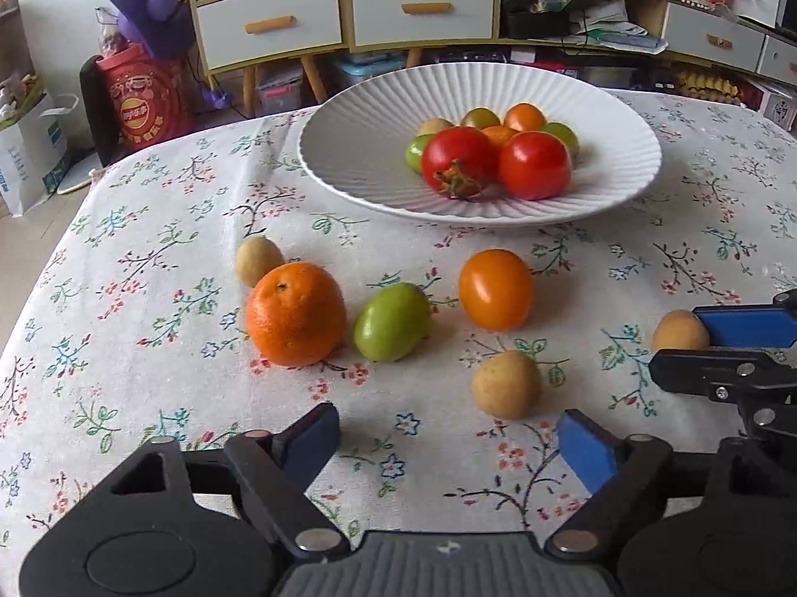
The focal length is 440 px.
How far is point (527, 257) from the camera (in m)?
0.21
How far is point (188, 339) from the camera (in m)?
0.18
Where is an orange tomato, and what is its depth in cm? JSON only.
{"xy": [495, 288], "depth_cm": 17.3}
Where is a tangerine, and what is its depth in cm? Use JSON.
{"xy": [296, 314], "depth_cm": 15.4}
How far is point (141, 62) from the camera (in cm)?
80.8
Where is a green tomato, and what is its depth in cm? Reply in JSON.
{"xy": [392, 321], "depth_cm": 16.4}
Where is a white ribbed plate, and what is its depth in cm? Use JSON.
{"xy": [356, 147], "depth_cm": 24.5}
